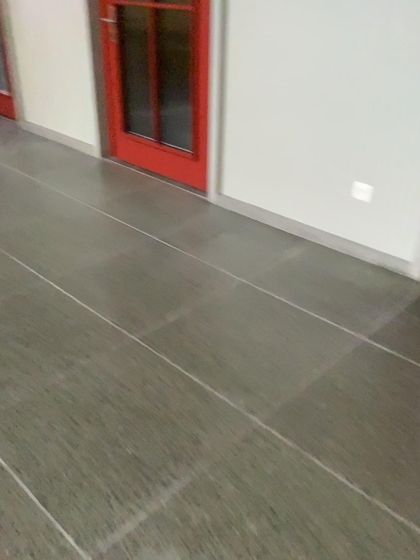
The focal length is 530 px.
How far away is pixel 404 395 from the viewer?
1923 millimetres

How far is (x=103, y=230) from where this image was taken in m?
3.10

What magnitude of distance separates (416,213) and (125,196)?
1910 millimetres

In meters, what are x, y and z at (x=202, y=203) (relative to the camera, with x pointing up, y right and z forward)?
(0.51, -0.05, 3.51)

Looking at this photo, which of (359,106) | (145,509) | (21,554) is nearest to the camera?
(21,554)

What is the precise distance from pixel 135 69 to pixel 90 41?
37 centimetres

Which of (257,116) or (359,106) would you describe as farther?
(257,116)

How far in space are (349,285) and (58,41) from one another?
3140 mm

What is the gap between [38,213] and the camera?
131 inches

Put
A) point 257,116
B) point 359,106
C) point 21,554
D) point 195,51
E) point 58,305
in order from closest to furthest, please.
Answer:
point 21,554 < point 58,305 < point 359,106 < point 257,116 < point 195,51

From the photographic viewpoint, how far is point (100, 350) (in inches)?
83.8

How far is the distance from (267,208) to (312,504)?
2021 mm

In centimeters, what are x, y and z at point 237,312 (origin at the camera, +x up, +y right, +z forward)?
(-15, 12, 237)

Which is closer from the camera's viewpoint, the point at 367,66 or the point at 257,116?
the point at 367,66

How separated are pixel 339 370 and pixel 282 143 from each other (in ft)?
4.85

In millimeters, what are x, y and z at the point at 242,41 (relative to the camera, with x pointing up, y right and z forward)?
(1321, 181, 2946)

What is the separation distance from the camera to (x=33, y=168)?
160 inches

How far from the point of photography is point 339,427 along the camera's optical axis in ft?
5.83

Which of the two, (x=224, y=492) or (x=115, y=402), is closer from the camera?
(x=224, y=492)

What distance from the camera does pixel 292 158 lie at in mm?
2985

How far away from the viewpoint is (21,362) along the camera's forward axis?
2053mm

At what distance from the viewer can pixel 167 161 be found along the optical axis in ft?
12.6

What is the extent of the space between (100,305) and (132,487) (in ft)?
3.37
